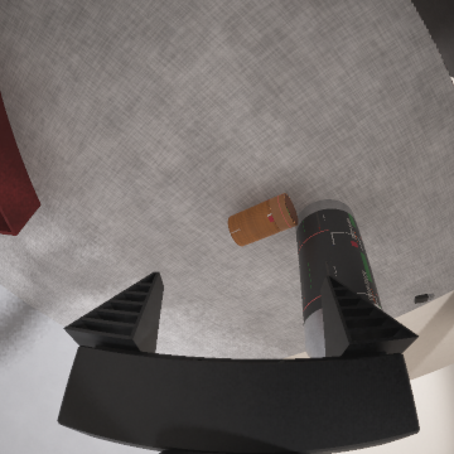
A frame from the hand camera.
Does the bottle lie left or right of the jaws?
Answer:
Right.
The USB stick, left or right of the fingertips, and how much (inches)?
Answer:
Right by 11.0 in.
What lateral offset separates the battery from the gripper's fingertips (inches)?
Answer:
Right by 0.7 in.
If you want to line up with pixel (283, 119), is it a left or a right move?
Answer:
Right.
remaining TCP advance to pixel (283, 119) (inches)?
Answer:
Roughly 5.4 in.
